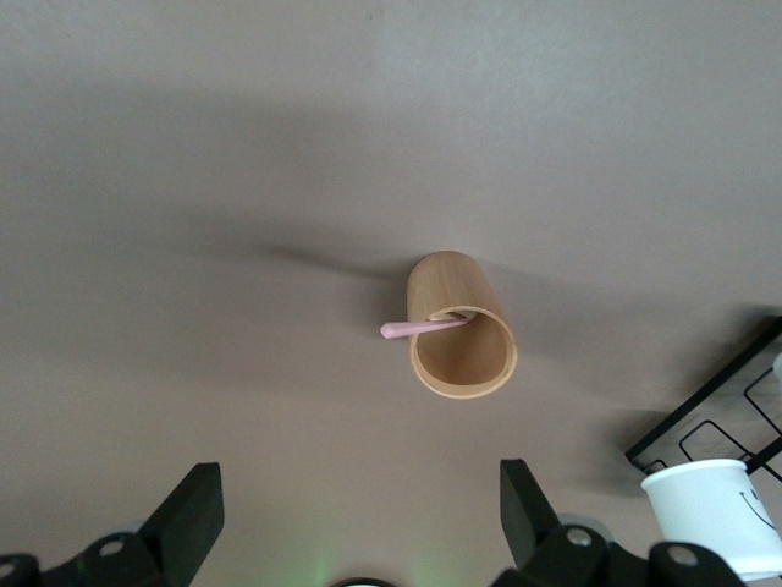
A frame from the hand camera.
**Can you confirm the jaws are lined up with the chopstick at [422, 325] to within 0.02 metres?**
no

